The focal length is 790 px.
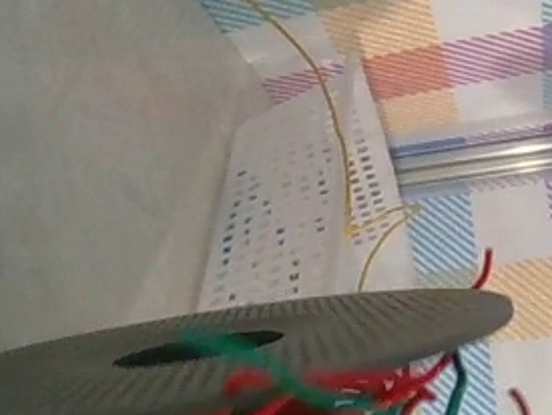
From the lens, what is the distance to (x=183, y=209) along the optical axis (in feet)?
1.684

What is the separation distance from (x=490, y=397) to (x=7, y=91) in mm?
647

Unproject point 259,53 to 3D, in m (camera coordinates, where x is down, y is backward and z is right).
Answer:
(-0.132, -0.675, -0.012)

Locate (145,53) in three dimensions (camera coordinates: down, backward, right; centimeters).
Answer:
(-9.5, -49.0, -7.9)

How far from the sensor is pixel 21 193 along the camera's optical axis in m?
0.350

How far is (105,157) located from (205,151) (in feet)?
0.472

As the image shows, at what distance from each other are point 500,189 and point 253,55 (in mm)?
372

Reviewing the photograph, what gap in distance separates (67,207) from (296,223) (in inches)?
6.21

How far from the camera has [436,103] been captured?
0.783 m

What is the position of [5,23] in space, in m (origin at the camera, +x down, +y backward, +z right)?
(-0.081, -0.353, -0.117)

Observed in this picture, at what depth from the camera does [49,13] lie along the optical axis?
388 millimetres

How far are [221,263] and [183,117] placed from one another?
102 mm

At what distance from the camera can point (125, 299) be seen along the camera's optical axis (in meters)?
0.424

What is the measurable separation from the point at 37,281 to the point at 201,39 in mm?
288

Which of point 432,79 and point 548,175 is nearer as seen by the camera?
point 432,79

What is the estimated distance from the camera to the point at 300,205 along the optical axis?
0.505 meters

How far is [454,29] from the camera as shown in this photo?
25.51 inches

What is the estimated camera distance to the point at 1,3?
35.3 cm

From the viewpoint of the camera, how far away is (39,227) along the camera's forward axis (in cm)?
35.8
